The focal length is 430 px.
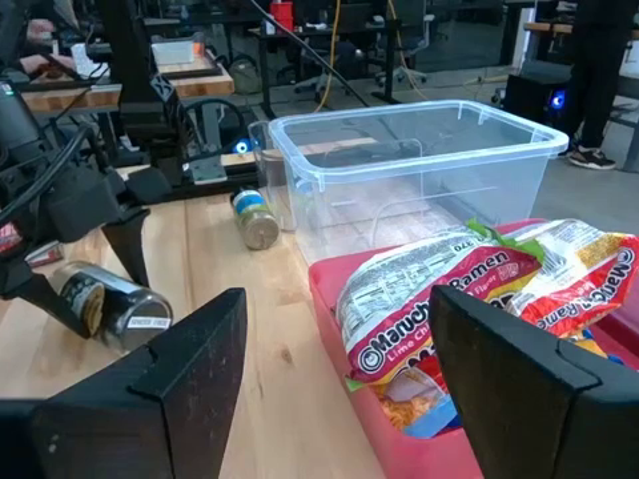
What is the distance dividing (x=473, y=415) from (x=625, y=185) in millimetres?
3017

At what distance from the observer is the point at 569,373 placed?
0.068 meters

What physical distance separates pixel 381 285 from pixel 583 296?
135 mm

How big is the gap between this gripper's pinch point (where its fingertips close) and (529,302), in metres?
0.213

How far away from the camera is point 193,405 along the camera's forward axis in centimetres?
7.1

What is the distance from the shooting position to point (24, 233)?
0.313 m

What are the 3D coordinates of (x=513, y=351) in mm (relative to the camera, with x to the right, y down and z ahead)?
(35, 20, 80)

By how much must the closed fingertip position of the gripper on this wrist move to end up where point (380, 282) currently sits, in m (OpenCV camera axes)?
(0.031, 0.010, 0.178)

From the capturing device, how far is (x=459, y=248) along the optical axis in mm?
290

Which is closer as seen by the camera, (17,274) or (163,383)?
(163,383)

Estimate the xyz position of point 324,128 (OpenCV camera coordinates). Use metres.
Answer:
(0.005, -0.125, 0.494)

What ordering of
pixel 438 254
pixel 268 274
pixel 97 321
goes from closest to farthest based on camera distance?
1. pixel 438 254
2. pixel 97 321
3. pixel 268 274

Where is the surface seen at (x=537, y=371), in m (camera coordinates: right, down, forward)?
(0.036, 0.022, 0.073)

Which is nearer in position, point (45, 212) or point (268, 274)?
point (45, 212)

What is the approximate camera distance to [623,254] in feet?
0.989

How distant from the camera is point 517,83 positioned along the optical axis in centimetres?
302.9

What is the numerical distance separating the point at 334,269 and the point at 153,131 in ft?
1.086

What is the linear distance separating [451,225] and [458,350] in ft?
1.098

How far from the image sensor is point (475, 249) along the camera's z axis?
0.281 m

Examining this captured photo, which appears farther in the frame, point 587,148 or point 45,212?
point 587,148

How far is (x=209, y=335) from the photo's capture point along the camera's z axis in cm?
7.9

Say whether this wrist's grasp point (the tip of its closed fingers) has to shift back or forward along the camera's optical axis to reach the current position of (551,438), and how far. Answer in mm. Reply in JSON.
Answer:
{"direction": "back", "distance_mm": 38}

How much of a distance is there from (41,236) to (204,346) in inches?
11.92

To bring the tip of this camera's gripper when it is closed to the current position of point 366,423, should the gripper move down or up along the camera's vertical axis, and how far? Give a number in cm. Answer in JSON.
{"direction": "down", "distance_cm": 10.5}

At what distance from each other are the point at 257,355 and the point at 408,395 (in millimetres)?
141

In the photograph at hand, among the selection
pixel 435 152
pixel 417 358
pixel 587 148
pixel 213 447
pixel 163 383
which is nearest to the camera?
pixel 163 383

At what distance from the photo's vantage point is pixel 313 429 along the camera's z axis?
1.030ft
